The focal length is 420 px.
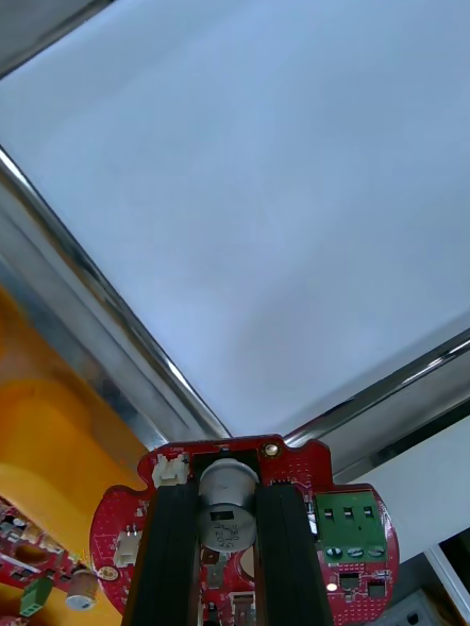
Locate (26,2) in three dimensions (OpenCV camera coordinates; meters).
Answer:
(-0.066, -0.098, 0.127)

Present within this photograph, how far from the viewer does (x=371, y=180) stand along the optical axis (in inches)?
7.39

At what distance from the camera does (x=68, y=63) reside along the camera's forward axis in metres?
0.152

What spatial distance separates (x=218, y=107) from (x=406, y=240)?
0.108 metres

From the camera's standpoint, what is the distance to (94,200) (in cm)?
17.3

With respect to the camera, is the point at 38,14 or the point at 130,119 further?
the point at 130,119

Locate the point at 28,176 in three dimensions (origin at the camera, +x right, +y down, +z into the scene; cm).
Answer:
(-8.4, -5.5, 16.5)

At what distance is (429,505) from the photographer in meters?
0.289

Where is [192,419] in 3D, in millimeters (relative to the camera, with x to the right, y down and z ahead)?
(-22, 56, 220)

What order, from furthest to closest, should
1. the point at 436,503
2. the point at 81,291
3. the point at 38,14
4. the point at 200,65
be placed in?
the point at 436,503, the point at 81,291, the point at 200,65, the point at 38,14

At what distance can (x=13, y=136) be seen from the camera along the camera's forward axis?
159 millimetres

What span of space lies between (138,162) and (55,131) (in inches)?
1.32

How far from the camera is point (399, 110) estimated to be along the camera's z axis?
17.7cm

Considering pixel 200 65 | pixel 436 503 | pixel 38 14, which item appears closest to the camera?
pixel 38 14

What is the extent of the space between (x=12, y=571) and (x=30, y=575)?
0.035 feet

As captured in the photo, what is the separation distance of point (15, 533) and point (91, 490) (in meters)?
0.088

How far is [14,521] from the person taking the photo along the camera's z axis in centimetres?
22.1

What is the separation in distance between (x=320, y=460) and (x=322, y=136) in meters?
0.131

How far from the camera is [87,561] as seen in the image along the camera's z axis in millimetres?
164

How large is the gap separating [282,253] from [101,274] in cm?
8.3

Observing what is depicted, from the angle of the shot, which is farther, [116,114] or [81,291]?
[81,291]

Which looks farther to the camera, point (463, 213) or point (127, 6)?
point (463, 213)

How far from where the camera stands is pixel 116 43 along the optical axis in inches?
5.96
